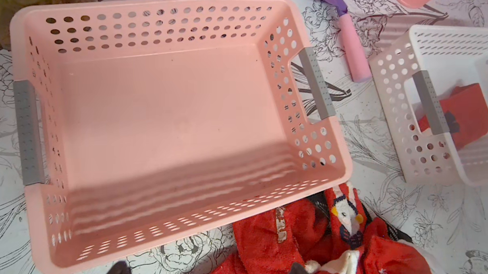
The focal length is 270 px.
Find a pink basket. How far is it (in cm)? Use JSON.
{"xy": [181, 143], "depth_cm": 32.0}
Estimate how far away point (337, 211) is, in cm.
30.2
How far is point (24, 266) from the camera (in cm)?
25.3
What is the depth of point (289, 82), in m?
0.339
